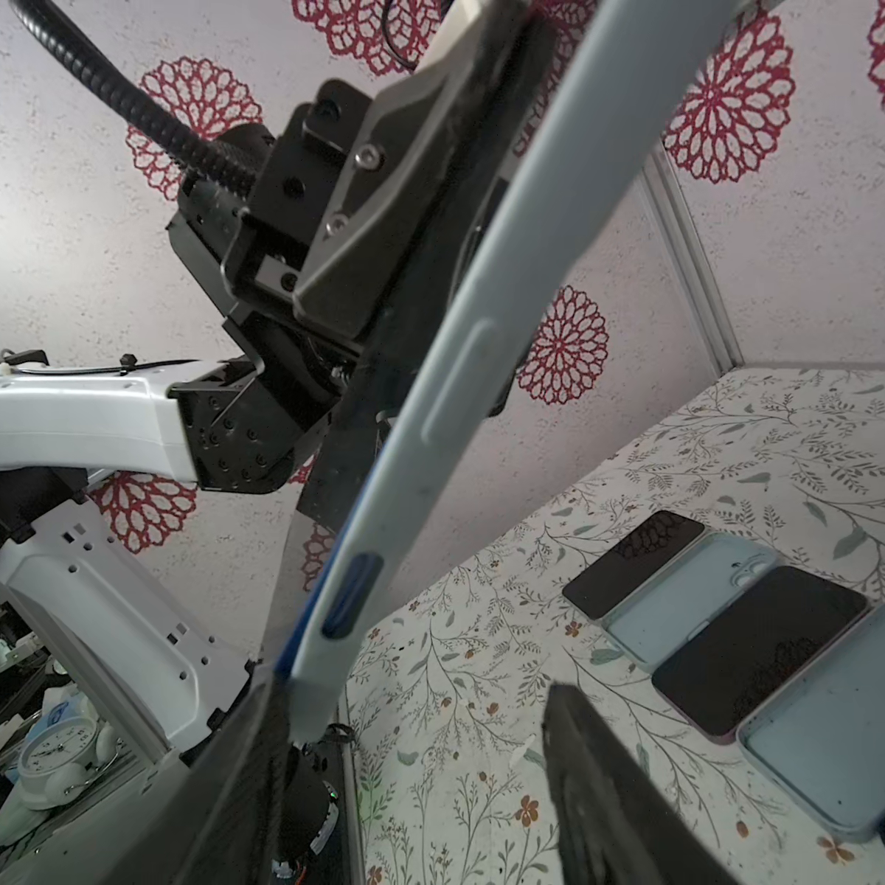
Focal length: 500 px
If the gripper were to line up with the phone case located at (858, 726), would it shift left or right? Right
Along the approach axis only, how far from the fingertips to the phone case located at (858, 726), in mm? 129mm
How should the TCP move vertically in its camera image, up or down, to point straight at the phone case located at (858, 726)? Down
